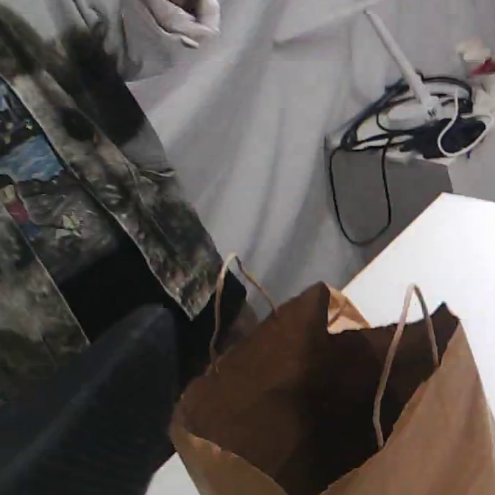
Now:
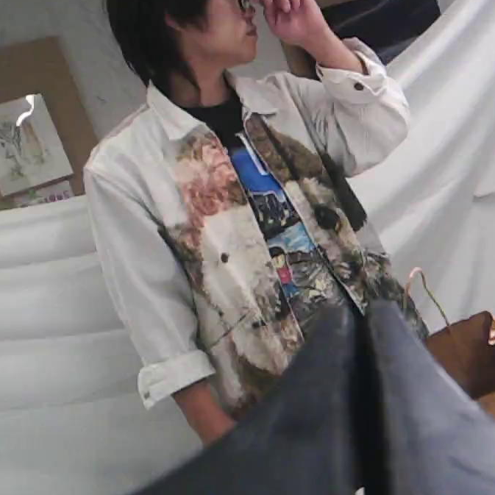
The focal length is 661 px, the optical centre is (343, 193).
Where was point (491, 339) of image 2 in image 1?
[330, 323]
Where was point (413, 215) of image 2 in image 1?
[202, 76]
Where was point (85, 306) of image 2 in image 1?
out of view
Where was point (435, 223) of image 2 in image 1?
[229, 83]
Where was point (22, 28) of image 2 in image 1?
out of view
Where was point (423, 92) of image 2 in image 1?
out of view
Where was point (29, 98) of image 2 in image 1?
out of view
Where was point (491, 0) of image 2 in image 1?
out of view
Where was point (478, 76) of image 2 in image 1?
out of view
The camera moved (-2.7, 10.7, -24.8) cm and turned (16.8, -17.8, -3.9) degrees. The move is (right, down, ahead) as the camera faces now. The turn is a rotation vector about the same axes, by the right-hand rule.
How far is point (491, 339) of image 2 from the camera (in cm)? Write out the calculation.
Match in image 1: (330, 323)
Lens distortion: small
Without the rotation = (330, 323) rotated by (-16.8, 17.8, 3.9) degrees = (535, 562)
Parallax in y = 562 − 339 = 223 px
Pixels from centre = 562 − 193 = 369 px
Depth = (focal length × move down − pixels from centre × move ahead) ÷ parallax = (661 × 10.7 − 369 × (-24.8)) ÷ 223 = (7072.7 − (-9151.2)) ÷ 223 = 16223.9 ÷ 223 = 72.8 cm
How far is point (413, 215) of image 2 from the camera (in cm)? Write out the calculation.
Match in image 1: (202, 76)
Lens distortion: small
Without the rotation = (202, 76) rotated by (-16.8, 17.8, 3.9) degrees = (413, 271)
Parallax in y = 271 − 215 = 56 px
Pixels from centre = 271 − 193 = 78 px
Depth = (focal length × move down − pixels from centre × move ahead) ÷ parallax = (661 × 10.7 − 78 × (-24.8)) ÷ 56 = (7072.7 − (-1934.4)) ÷ 56 = 9007.1 ÷ 56 = 160.8 cm
